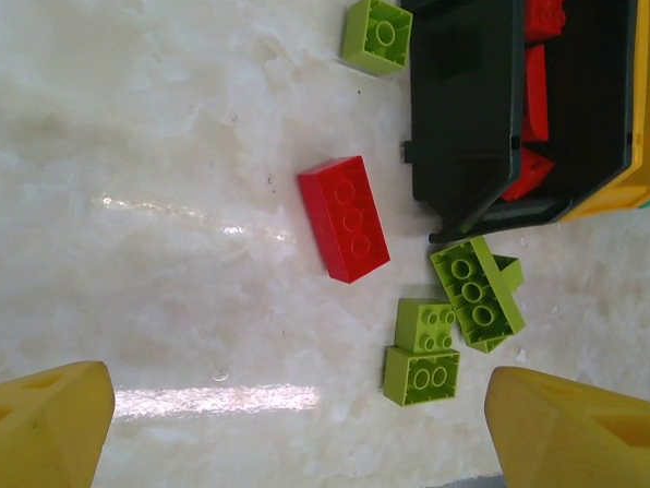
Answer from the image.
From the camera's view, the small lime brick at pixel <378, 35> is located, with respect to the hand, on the right.
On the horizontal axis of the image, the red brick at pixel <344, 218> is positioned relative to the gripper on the right.
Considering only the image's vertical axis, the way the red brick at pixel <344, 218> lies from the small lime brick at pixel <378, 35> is down.
